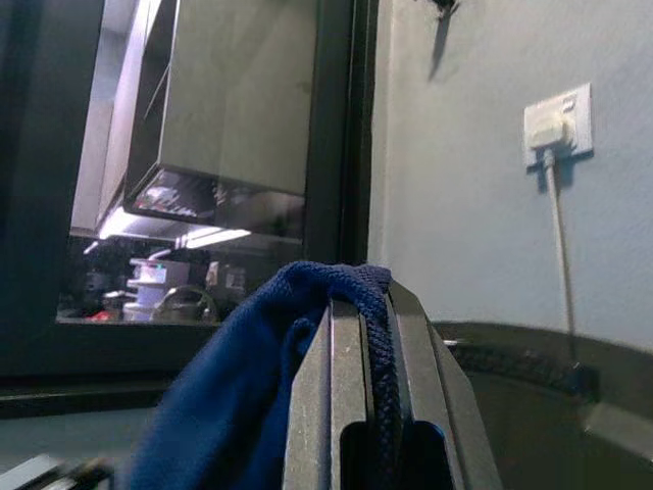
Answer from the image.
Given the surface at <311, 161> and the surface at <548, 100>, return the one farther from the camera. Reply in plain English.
The surface at <311, 161>, it's more distant.
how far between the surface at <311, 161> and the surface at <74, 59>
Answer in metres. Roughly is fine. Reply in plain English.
Straight line: 0.39 m.
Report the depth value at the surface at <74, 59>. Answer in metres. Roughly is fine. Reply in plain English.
It's about 0.55 m away.
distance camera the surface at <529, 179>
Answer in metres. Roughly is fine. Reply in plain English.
Somewhere near 0.56 m.
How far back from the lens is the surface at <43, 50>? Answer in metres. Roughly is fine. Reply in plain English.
Estimated at 0.53 m.
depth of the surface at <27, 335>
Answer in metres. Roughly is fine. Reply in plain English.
Close to 0.49 m.
